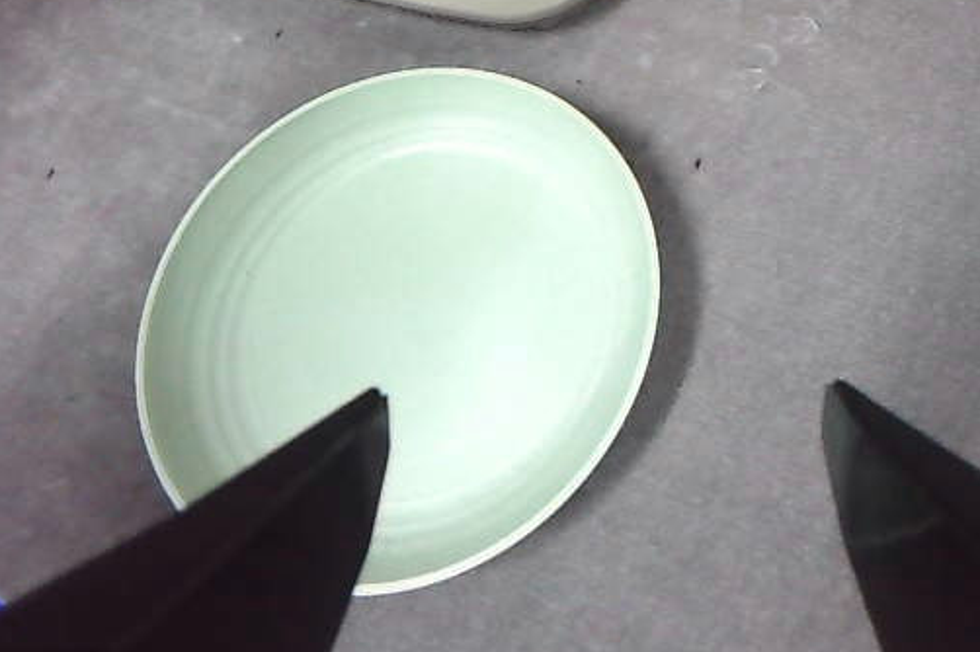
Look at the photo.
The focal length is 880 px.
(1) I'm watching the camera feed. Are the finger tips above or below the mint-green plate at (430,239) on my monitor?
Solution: below
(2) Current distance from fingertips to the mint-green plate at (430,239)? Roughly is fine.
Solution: 24 cm
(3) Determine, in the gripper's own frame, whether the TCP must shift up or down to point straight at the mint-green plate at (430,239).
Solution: down
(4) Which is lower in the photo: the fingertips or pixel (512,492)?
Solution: pixel (512,492)
